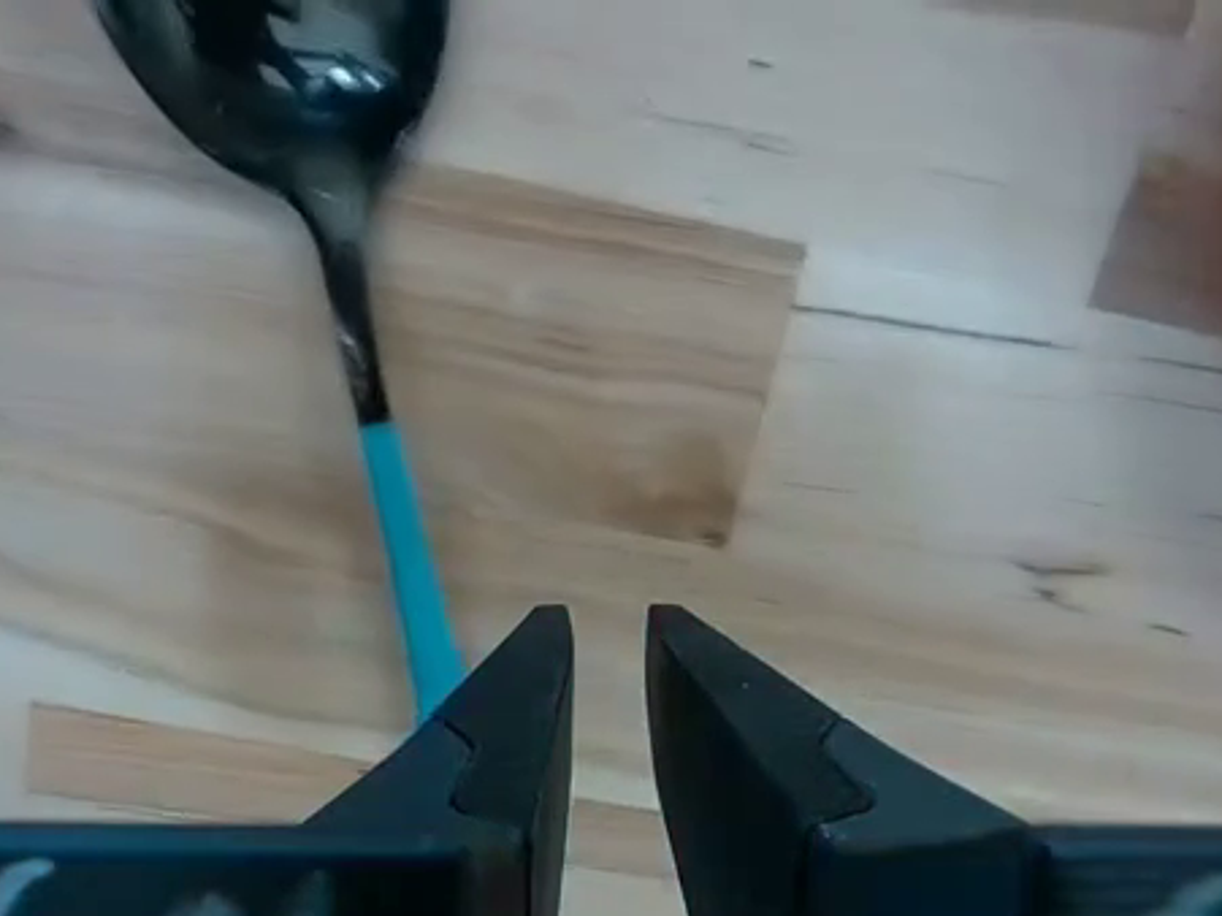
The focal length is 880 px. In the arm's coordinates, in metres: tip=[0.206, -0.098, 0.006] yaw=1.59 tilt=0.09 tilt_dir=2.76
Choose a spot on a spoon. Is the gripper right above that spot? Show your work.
Spoon: pixel (342, 299)
Where the gripper would land: (603, 591)
Error right in the picture ≈ -0.034 m
Error up in the picture ≈ 0.042 m
Picture right, in the arm's axes = (cos(yaw), sin(yaw)) = (cos(1.59), sin(1.59)) = (-0.019, 1.000)
Picture up, in the arm's axes = (-sin(yaw), cos(yaw)) = (-1.000, -0.019)
Move = error right × picture right + error up × picture up = -0.034 × (-0.019, 1.000) + 0.042 × (-1.000, -0.019) = (-0.041, -0.035) m
Goal = tip + move = (0.206, -0.098) + (-0.041, -0.035) = (0.165, -0.133) m
Length of the move = √((-0.041)² + (-0.035)²) = 0.054 m
Lined up (within 0.02 m)? 0.054 ≥ 0.02, so no
